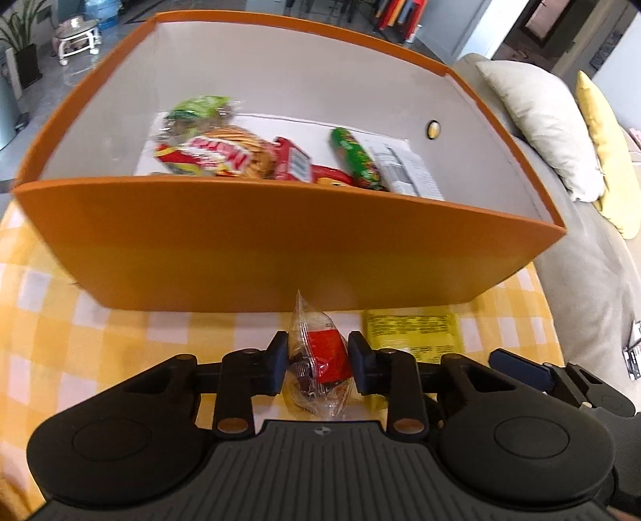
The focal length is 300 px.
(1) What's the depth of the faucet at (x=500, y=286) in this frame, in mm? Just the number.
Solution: not visible
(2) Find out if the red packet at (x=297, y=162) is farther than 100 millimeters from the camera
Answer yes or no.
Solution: yes
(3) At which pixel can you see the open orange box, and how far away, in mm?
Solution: (x=281, y=249), 120 millimeters
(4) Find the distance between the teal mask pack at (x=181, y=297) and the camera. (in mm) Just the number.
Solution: teal mask pack not visible
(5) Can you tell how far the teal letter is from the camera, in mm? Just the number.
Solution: not in frame
